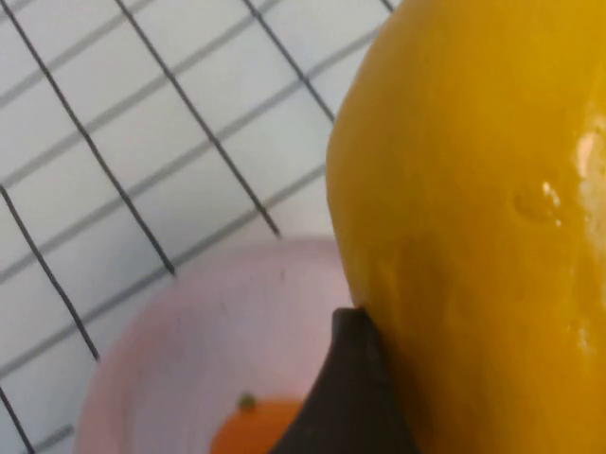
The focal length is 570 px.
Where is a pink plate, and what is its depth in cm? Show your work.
Pixel: (239, 326)
Edge pixels: (170, 288), (236, 401)
Size in the image = sqrt((236 - 170)**2 + (401 - 288)**2) = 131 px
True size ~ 5.3 cm
Depth = focal length * true size / size in the image = 570 * 5.3 / 131 = 23.1 cm
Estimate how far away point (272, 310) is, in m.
0.232
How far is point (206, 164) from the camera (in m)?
0.246
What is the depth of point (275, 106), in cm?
24.3
